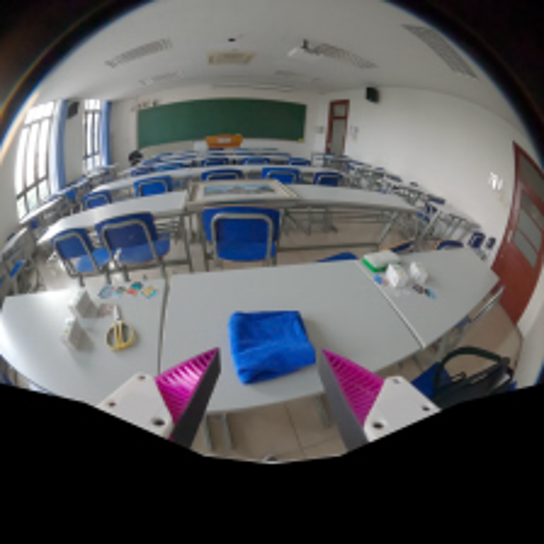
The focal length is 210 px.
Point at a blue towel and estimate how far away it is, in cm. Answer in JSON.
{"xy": [263, 343], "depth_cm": 39.8}
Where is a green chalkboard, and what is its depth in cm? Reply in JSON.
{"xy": [195, 120], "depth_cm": 503.3}
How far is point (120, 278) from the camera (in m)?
1.696
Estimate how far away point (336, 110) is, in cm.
524.4
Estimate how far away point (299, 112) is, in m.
5.844
